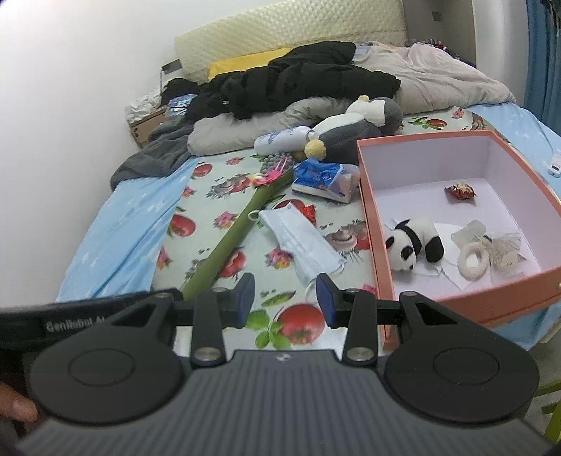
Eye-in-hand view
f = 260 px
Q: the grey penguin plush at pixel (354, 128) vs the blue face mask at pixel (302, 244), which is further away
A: the grey penguin plush
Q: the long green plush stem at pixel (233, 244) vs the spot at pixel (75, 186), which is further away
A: the spot at pixel (75, 186)
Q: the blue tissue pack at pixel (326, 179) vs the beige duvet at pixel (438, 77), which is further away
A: the beige duvet
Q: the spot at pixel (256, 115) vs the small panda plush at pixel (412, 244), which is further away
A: the spot at pixel (256, 115)
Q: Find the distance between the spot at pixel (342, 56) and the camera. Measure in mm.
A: around 913 mm
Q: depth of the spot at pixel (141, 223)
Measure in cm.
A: around 65.0 cm
